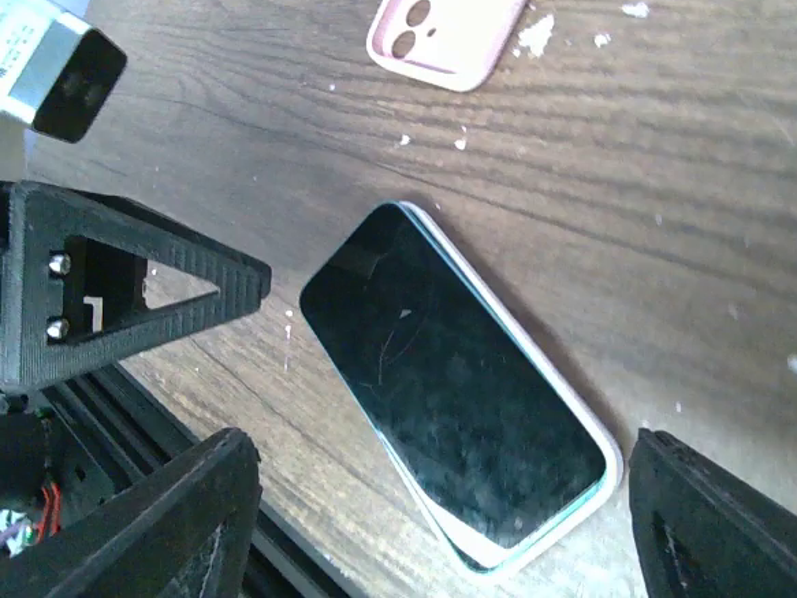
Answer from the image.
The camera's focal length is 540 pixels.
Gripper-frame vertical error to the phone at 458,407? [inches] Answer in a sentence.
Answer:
Shift 3 inches down.
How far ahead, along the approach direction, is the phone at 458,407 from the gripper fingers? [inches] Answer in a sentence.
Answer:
That'd be 4 inches.
